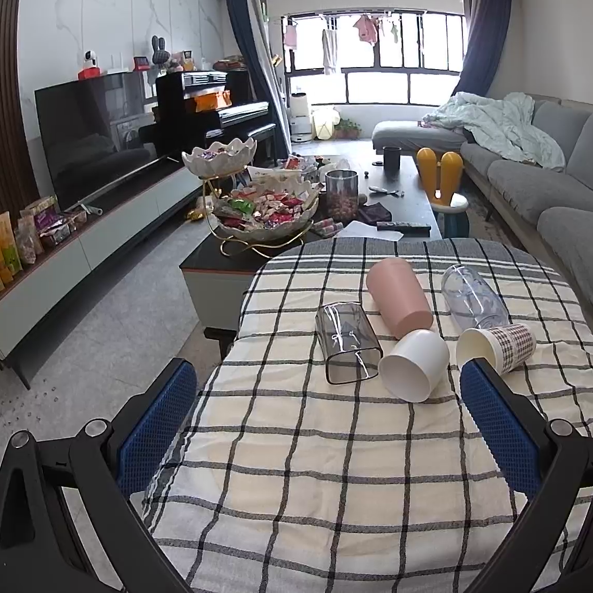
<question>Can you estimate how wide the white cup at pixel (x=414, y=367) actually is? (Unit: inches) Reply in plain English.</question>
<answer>Around 3.3 inches, I'd say.</answer>
